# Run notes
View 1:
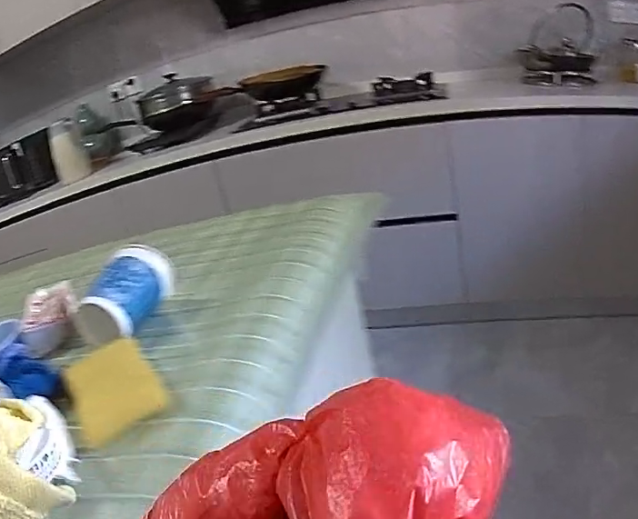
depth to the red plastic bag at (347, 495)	0.1 m
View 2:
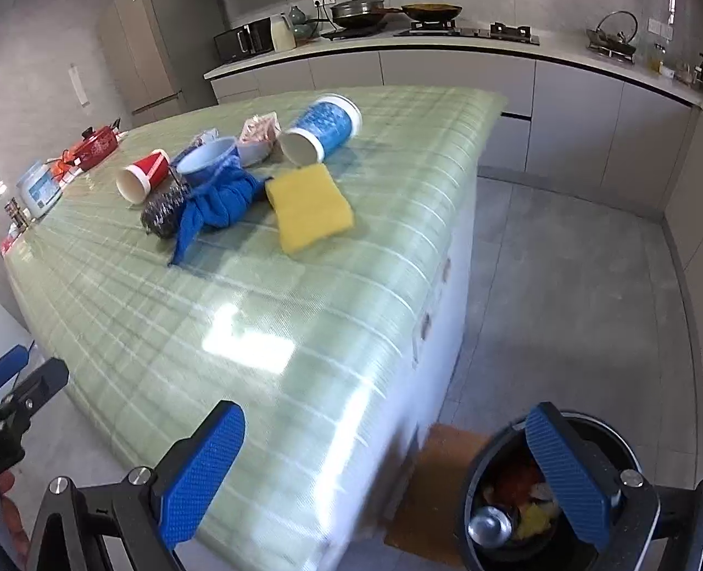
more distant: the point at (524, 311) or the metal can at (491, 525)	the point at (524, 311)
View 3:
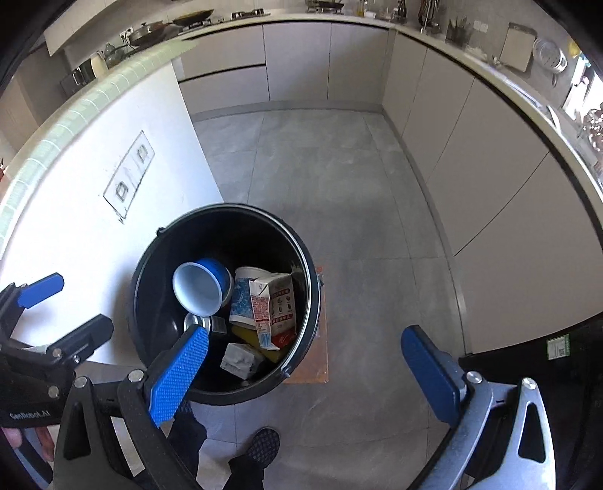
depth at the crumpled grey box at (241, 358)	0.3 m
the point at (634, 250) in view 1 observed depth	1.7 m
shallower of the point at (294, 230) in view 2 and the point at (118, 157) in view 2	the point at (294, 230) in view 2
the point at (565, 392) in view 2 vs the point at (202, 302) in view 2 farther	the point at (565, 392) in view 2
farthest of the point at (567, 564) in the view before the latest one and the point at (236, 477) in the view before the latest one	the point at (567, 564) in the view before the latest one
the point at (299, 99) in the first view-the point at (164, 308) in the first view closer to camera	the point at (164, 308) in the first view
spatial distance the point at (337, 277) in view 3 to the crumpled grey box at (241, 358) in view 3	0.7 m
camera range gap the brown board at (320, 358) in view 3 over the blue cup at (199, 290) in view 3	0.1 m
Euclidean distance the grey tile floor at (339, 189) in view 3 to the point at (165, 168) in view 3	0.9 m
